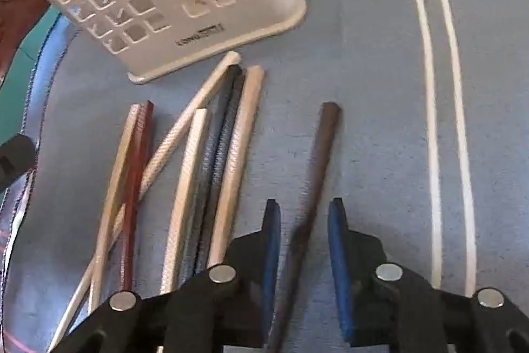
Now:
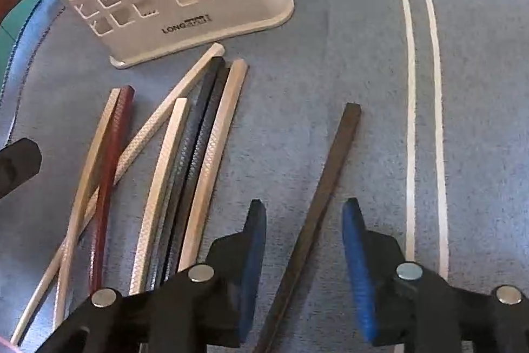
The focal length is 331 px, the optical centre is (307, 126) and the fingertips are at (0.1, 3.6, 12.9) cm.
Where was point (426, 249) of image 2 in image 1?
[453, 245]
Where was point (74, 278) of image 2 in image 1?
[105, 292]
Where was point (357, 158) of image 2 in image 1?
[379, 157]
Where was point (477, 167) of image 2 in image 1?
[501, 157]
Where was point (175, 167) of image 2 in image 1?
[198, 177]
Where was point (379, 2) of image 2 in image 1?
out of view
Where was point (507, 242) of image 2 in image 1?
out of view
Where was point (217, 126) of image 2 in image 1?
[237, 134]
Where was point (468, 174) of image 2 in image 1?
[492, 164]
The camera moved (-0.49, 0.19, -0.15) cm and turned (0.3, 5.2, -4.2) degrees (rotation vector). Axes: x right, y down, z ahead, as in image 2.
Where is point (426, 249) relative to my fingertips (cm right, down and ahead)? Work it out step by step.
In image 1: (453, 245)
Lens distortion: too large to triangulate
Depth: about 11.8 cm
Right of the camera: about 4.7 cm
Down from the camera: about 4.8 cm
From the fingertips = (right, down, depth) - fingertips = (4.7, 4.8, 11.8) - (0.1, 3.6, 12.9) = (4.6, 1.2, -1.1) cm
Between the fingers? maybe
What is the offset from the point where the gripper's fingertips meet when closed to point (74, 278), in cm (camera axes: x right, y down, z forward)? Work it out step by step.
In image 1: (105, 292)
Lens distortion: too large to triangulate
Depth: about 13.0 cm
Right of the camera: about -12.4 cm
Down from the camera: about 8.1 cm
From the fingertips = (right, down, depth) - fingertips = (-12.4, 8.1, 13.0) - (0.1, 3.6, 12.9) = (-12.5, 4.5, 0.1) cm
Between the fingers? no
